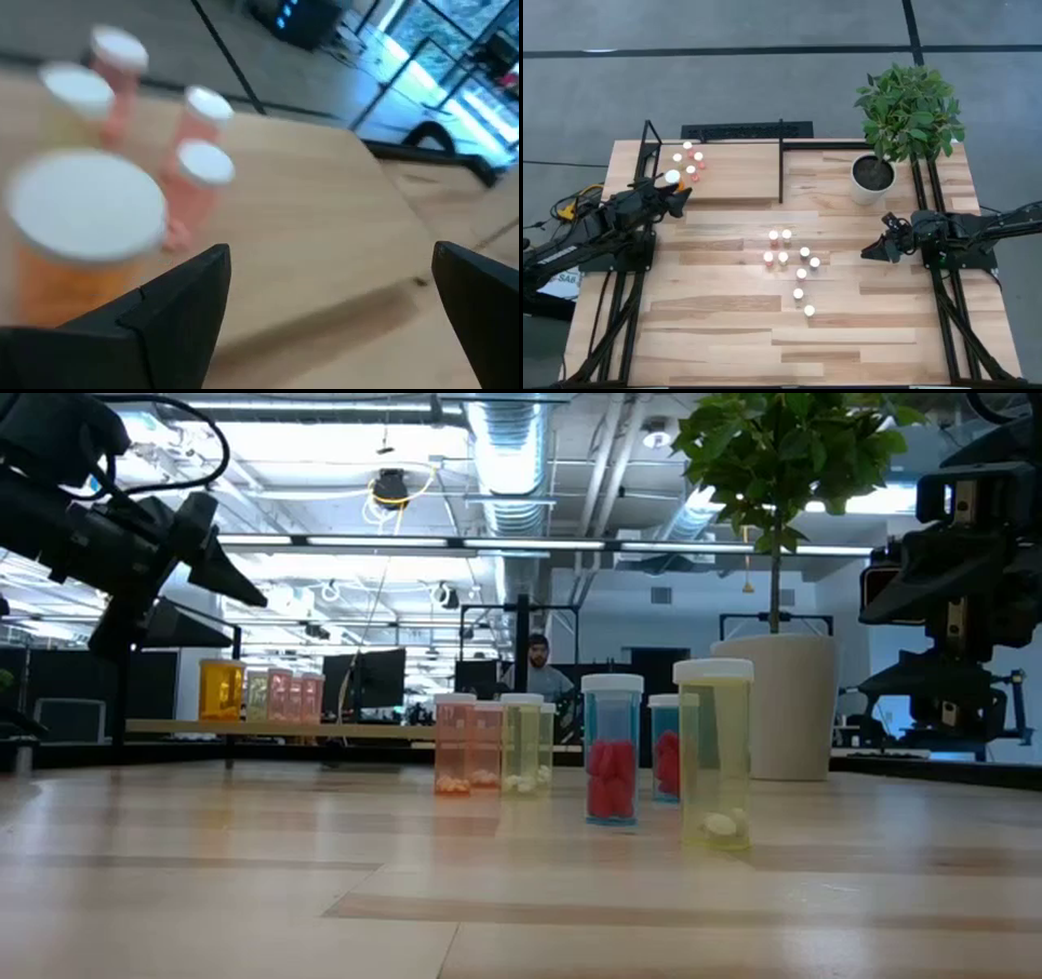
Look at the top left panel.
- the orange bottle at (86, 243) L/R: Left
